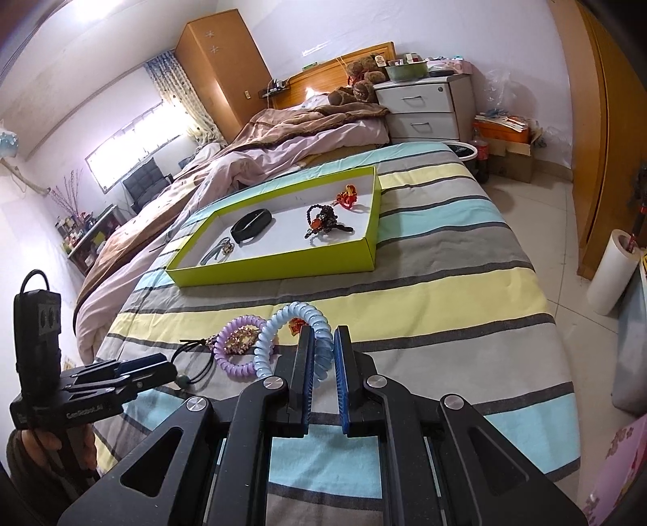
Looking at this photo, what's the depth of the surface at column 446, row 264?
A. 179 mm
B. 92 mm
A
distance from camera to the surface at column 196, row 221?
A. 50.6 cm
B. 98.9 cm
A
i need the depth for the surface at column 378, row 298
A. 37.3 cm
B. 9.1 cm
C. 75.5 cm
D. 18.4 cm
D
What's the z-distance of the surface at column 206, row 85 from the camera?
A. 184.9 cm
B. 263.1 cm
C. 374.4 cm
A
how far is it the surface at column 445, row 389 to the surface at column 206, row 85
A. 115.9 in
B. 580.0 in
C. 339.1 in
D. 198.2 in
A
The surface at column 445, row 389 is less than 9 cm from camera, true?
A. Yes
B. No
B
